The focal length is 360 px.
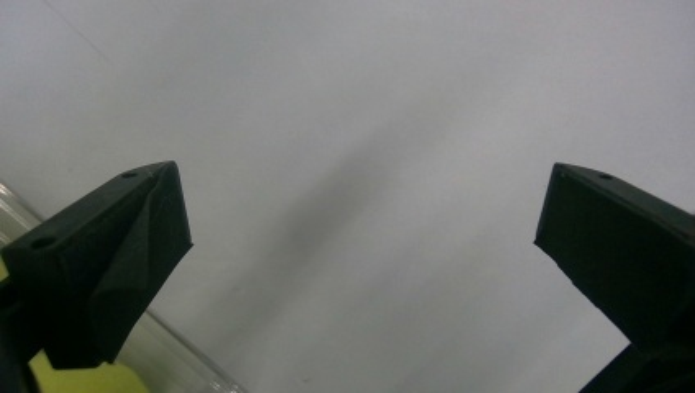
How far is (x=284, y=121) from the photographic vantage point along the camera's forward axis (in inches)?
6.09

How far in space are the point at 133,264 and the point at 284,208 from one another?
0.304 feet

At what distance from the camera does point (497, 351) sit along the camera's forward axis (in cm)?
18.0

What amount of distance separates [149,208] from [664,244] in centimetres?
9.7

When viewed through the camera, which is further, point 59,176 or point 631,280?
point 59,176

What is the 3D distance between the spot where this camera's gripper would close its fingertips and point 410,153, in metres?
0.06

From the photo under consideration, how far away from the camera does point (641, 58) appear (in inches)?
6.70

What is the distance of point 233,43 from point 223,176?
56 millimetres

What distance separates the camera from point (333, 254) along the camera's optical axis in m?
0.17

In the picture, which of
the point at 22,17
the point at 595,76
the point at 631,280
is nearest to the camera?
the point at 631,280

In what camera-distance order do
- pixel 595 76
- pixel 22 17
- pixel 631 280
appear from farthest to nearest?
1. pixel 595 76
2. pixel 22 17
3. pixel 631 280

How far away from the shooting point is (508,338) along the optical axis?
18.0 cm

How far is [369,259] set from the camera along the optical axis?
0.17 meters

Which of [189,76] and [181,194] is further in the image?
[189,76]

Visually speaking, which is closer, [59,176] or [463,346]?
[59,176]

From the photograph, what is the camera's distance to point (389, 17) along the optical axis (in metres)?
0.15

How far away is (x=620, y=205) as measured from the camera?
0.07m

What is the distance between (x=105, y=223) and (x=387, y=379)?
0.15 m

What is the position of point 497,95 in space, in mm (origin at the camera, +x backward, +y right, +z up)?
(-164, 69, 47)

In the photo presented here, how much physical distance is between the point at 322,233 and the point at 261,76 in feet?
0.24

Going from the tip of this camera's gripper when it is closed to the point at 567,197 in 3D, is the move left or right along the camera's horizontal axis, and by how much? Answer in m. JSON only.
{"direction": "right", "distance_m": 0.047}

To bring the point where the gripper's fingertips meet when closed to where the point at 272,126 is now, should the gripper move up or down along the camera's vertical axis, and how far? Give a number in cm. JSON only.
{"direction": "up", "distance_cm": 2.6}

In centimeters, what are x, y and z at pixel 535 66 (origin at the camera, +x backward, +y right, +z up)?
(-16.5, 8.7, 6.1)

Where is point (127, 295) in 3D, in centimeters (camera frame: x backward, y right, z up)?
(-6.6, -4.1, -1.8)

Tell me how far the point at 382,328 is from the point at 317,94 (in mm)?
114

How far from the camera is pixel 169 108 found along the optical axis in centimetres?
14.9

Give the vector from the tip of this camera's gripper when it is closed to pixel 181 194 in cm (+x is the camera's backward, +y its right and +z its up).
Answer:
(2.2, -4.5, -0.4)
